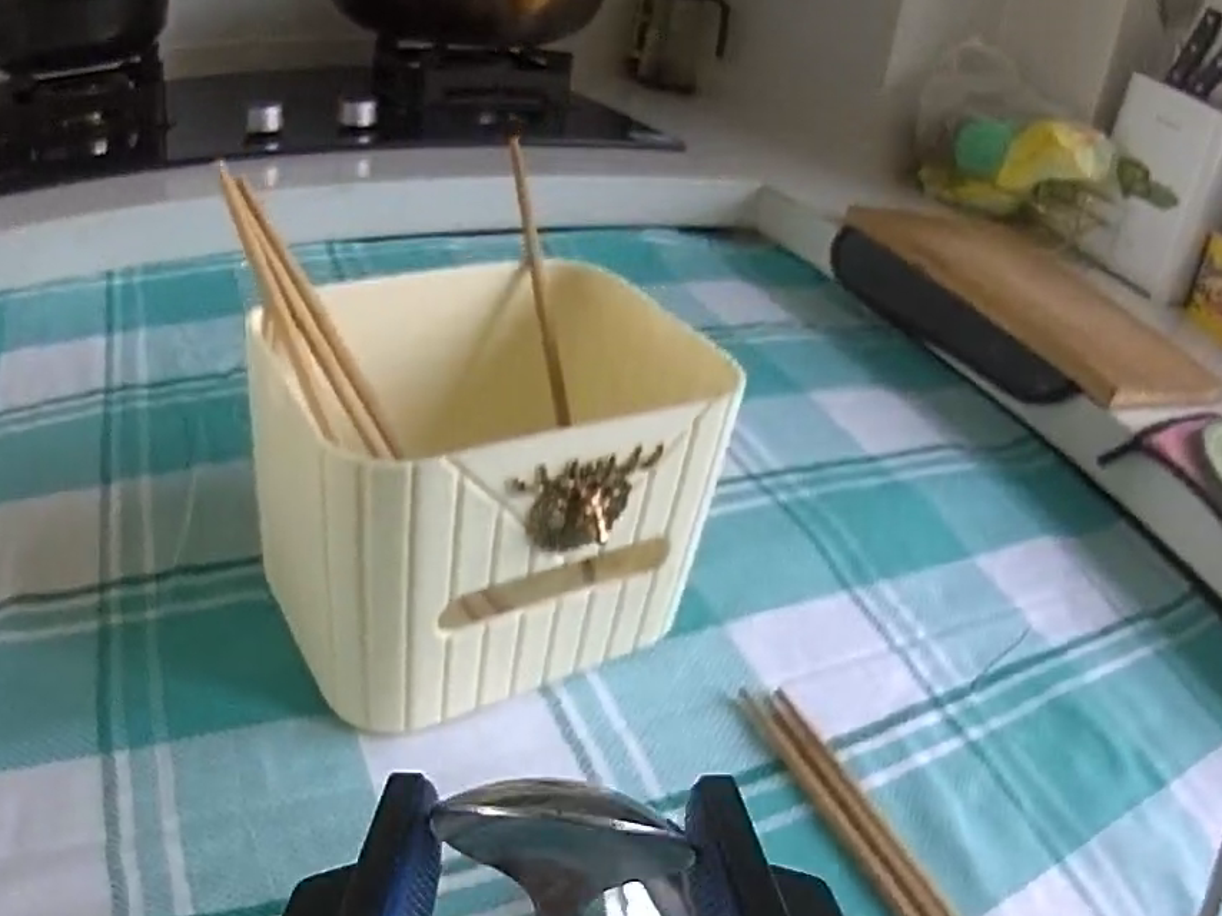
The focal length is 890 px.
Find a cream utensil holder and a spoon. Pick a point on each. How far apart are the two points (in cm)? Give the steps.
Cream utensil holder: at (417, 587), depth ≈ 27.7 cm
Spoon: at (560, 839), depth ≈ 12.2 cm
Difference in the image plane ≈ 5.6 cm
Depth difference = 27.7 - 12.2 = 15.5 cm
Distance = √(difference in the image plane² + depth difference²) = √(5.6² + 15.5²) = 16.5 cm
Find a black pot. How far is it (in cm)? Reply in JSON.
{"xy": [82, 19], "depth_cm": 60.8}
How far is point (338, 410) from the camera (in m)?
0.331
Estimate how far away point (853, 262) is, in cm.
69.3
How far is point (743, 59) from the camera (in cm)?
105.0
